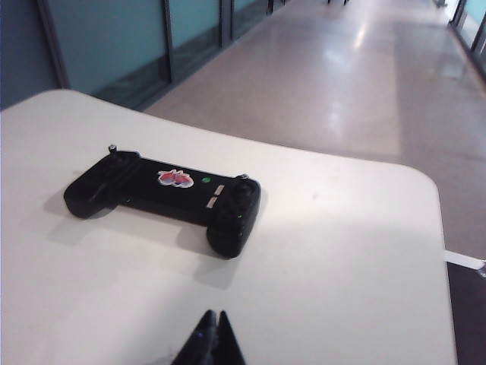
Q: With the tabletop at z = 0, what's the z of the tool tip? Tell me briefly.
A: I'd estimate 21.2 cm.
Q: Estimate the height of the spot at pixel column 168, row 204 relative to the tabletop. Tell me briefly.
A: It's 2.8 cm up.
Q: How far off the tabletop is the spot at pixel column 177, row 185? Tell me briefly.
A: Its height is 2.8 cm.
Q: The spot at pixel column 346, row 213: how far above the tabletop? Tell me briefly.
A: It's 0.0 cm up.
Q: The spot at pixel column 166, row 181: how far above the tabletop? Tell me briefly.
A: It's 2.8 cm up.
